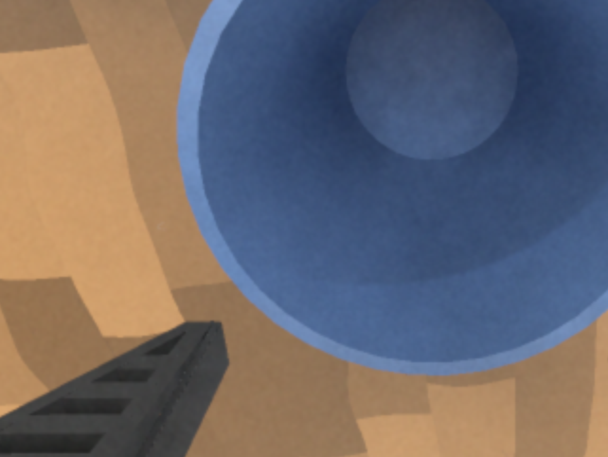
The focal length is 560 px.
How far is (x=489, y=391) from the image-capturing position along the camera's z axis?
0.202 m

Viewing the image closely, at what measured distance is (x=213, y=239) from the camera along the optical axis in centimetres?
9.6

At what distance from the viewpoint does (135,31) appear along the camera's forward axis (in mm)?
172

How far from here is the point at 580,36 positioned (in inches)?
3.73
